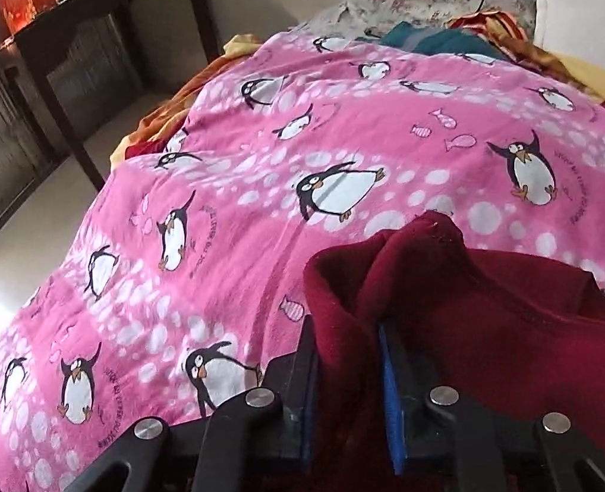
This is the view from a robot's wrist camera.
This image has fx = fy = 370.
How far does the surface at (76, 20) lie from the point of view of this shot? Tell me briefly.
0.945 metres from the camera.
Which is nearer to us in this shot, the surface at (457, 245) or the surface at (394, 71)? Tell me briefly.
The surface at (457, 245) is nearer.
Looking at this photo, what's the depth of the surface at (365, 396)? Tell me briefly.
Roughly 0.099 metres.
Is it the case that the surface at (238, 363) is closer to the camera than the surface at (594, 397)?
No.
